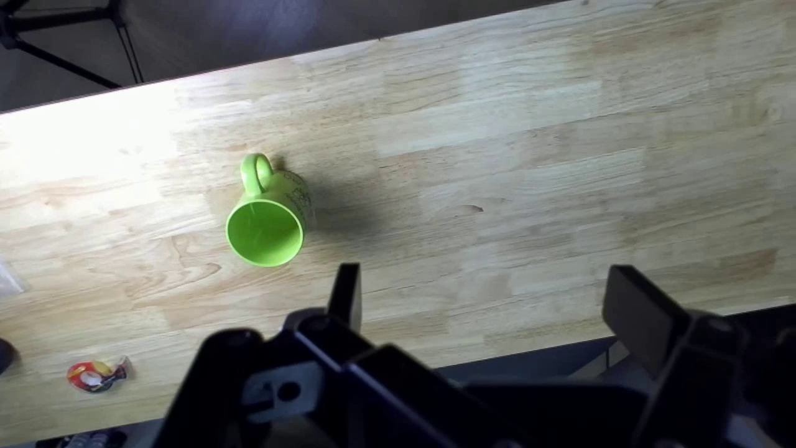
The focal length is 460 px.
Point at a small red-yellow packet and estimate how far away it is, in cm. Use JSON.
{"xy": [93, 375], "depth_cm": 69.8}
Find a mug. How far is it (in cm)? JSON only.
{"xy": [265, 233], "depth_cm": 57.9}
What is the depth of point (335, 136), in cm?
56.1
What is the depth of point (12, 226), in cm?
59.0
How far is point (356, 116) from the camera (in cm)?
55.1
